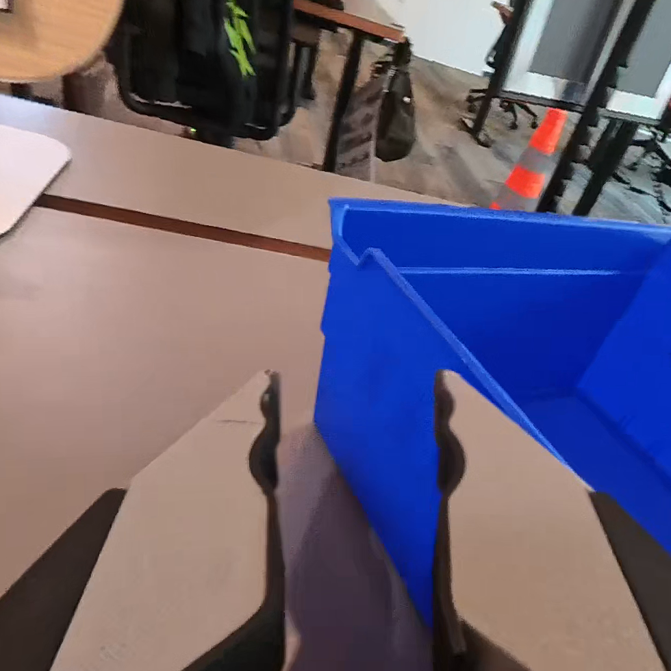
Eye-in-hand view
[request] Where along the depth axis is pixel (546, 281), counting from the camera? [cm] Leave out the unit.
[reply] 27.1
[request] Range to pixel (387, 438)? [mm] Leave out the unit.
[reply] 190
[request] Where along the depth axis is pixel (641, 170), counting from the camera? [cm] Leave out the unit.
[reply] 489.9
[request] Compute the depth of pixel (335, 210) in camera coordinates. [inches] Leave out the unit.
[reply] 7.9
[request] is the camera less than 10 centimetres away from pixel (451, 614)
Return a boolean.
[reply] True
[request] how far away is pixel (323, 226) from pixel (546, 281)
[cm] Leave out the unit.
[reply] 21.2
